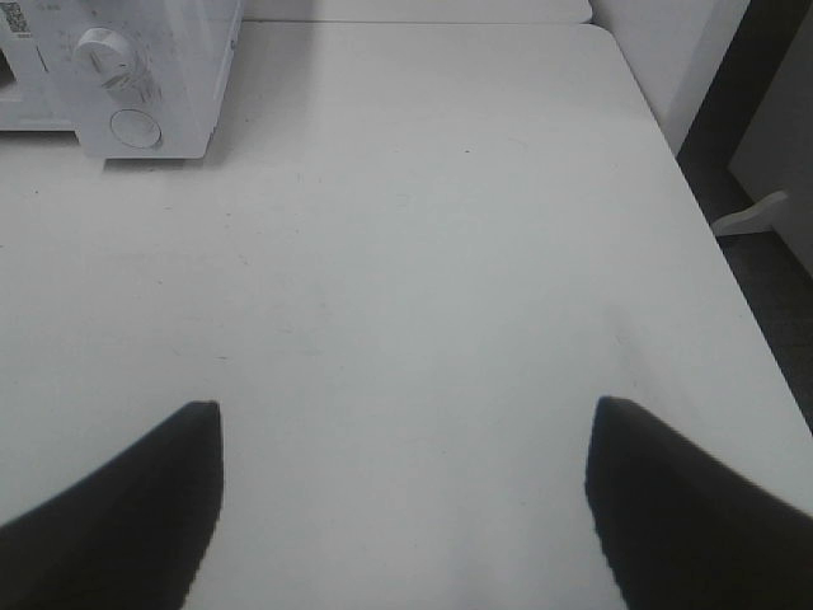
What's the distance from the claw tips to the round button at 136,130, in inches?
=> Approx. 17.5 inches
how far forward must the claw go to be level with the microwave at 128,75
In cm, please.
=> Approx. 35.8 centimeters
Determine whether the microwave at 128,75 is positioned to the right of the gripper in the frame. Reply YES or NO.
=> NO
